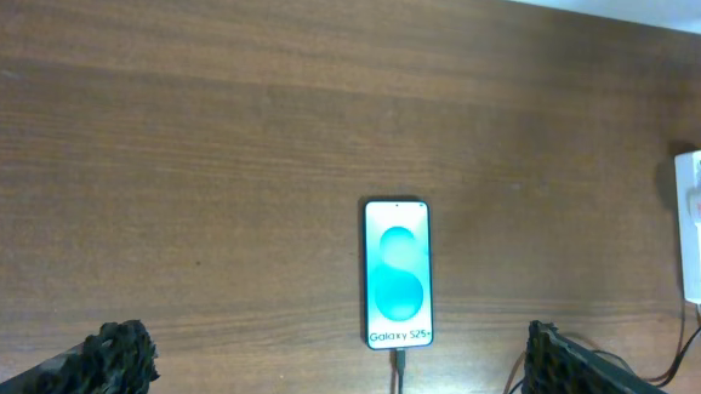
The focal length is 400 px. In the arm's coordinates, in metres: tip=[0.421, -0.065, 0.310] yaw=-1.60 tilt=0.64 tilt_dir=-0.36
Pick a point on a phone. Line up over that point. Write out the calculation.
Phone: at (398, 253)
Spot straight below the gripper: (270, 283)
Error right in the image: about 0.136 m
Error up in the image: about 0.032 m
Image right, in the arm's axes = (cos(yaw), sin(yaw)) = (cos(-1.60), sin(-1.60)) = (-0.029, -1.000)
Image up, in the arm's axes = (-sin(yaw), cos(yaw)) = (1.000, -0.029)
Move = error right * image right + error up * image up = 0.136 * (-0.029, -1.000) + 0.032 * (1.000, -0.029) = (0.028, -0.137) m
Target = tip + move = (0.421, -0.065) + (0.028, -0.137) = (0.449, -0.202) m
Length of the move = sqrt(0.028^2 + (-0.137)^2) = 0.140 m
Lined up before the move (within 0.02 m)? 0.140 >= 0.02, so no
